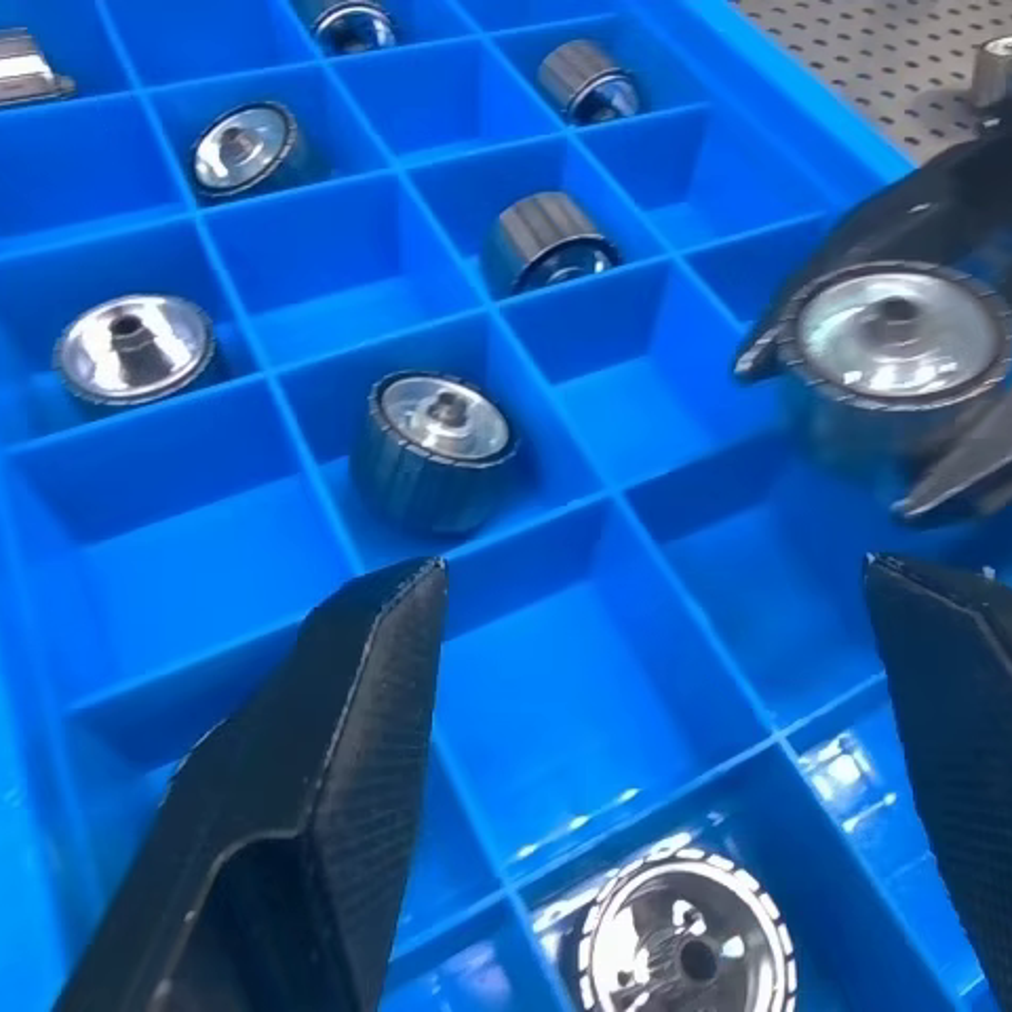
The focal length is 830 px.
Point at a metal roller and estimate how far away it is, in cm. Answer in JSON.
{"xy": [433, 454], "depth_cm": 17.8}
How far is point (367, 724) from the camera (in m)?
0.071
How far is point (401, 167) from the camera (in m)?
0.222
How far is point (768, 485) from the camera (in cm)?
20.4
